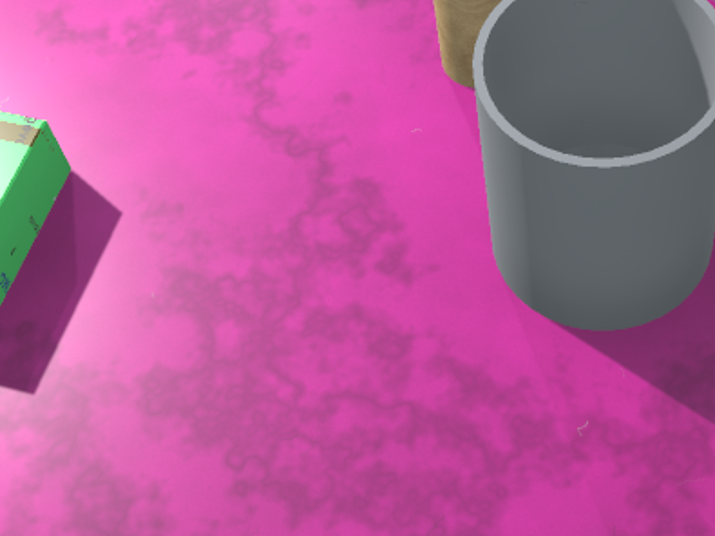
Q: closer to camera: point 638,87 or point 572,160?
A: Pretty sure it's point 572,160.
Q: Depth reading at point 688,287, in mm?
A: Somewhere near 487 millimeters.
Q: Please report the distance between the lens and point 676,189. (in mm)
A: Roughly 426 millimeters.
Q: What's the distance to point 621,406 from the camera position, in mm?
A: It's about 475 millimeters away.
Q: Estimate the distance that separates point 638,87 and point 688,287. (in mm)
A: roughly 69 millimeters
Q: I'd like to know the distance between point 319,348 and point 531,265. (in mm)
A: It comes to 80 millimeters.
